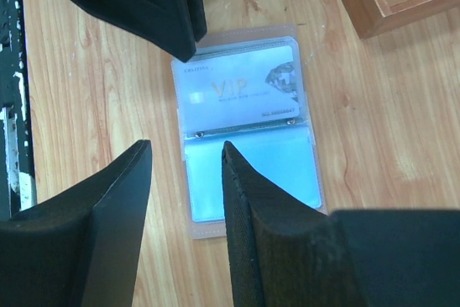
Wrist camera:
Quick check: width of the white credit card at (236, 88)?
Somewhere near 54 millimetres.
How long is the white credit card at (236, 88) please?
92 millimetres.
